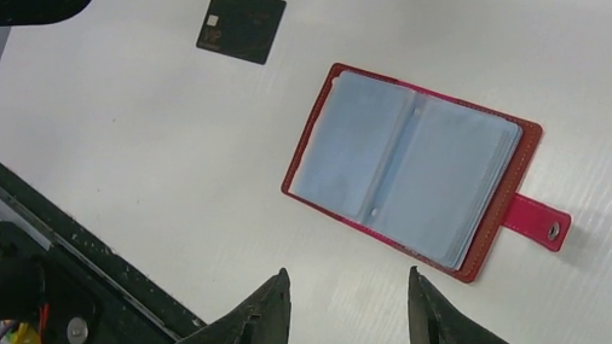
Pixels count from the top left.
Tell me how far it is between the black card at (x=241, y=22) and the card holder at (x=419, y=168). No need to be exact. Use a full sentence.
A straight line from the black card at (x=241, y=22) to the card holder at (x=419, y=168) would be 0.21 m long.
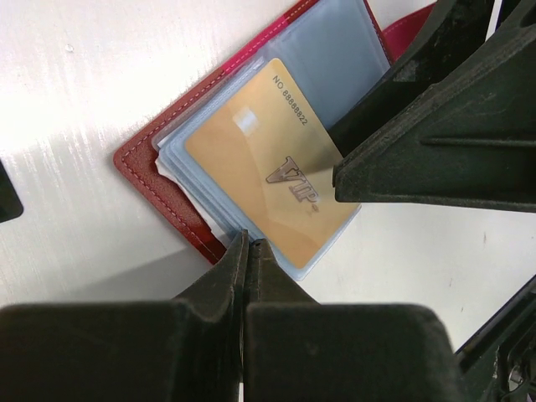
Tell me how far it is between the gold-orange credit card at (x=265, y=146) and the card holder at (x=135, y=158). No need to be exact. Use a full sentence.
A straight line from the gold-orange credit card at (x=265, y=146) to the card holder at (x=135, y=158) would be 0.05 m long.
